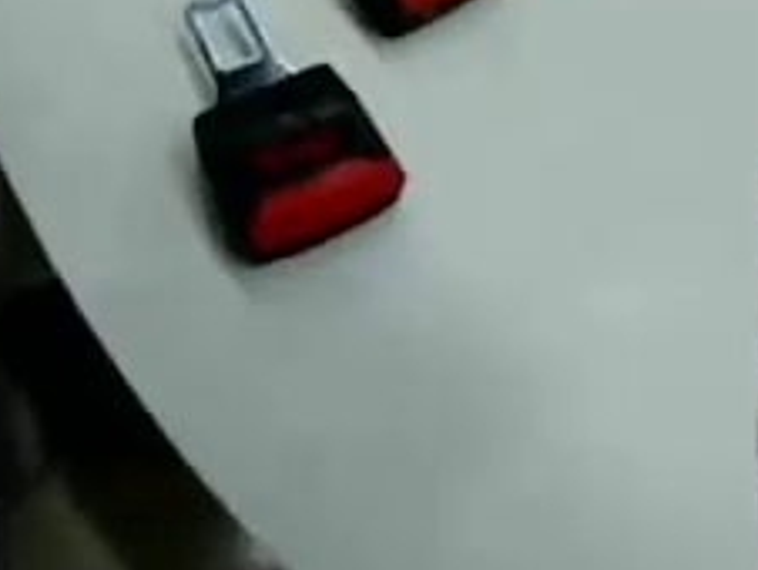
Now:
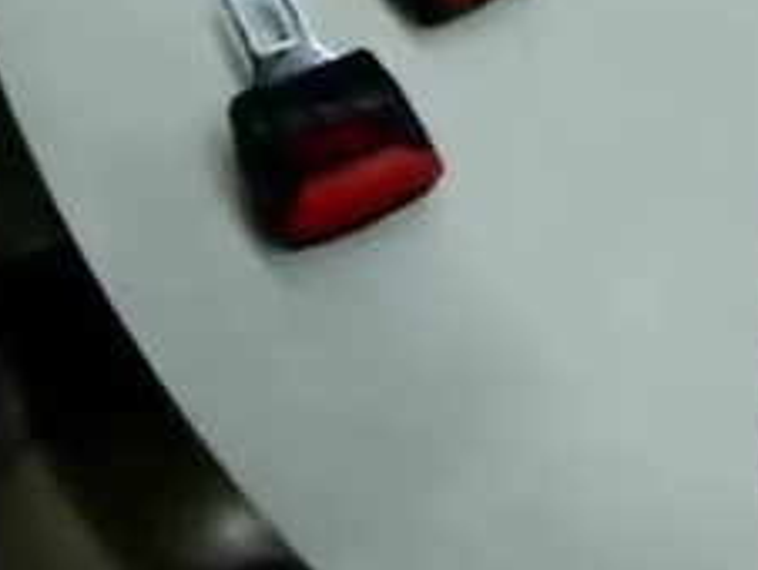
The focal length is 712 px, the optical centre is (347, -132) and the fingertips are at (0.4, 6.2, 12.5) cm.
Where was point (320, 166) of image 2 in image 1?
[281, 178]
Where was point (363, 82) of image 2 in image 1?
[323, 94]
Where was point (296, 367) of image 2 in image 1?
[267, 381]
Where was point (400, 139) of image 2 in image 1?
[360, 149]
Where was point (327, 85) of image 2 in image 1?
[287, 98]
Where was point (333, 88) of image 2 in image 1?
[294, 101]
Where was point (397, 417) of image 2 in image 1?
[371, 431]
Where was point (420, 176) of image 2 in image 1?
[383, 186]
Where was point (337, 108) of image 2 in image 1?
[296, 120]
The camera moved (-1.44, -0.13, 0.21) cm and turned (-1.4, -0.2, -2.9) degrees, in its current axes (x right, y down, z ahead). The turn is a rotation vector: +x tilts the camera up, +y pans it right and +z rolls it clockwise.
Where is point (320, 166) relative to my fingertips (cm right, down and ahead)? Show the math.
Match in image 1: (281, 178)
Lens distortion: too large to triangulate
Estimated depth ≈ 18.3 cm
Right of the camera ≈ -0.8 cm
Down from the camera ≈ 8.2 cm
From the fingertips = (right, down, depth) - fingertips = (-0.8, 8.2, 18.3) - (0.4, 6.2, 12.5) = (-1.2, 2.0, 5.8) cm
Would the fingertips close on that exact spot? no
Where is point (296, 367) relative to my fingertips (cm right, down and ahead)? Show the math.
Match in image 1: (267, 381)
Lens distortion: too large to triangulate
Estimated depth ≈ 16.4 cm
Right of the camera ≈ -1.4 cm
Down from the camera ≈ 14.0 cm
From the fingertips = (right, down, depth) - fingertips = (-1.4, 14.0, 16.4) - (0.4, 6.2, 12.5) = (-1.8, 7.8, 3.9) cm
Would the fingertips close on that exact spot? no
